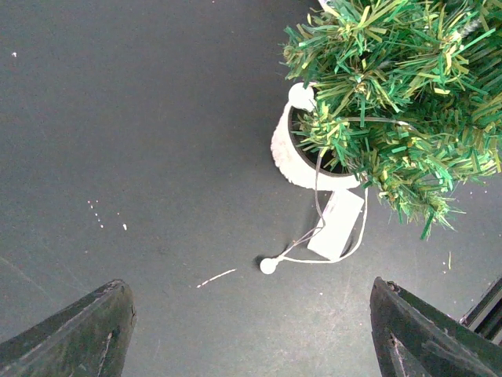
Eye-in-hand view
The distance from the fingertips to the small white box located at (339,224) is 26.2 centimeters.
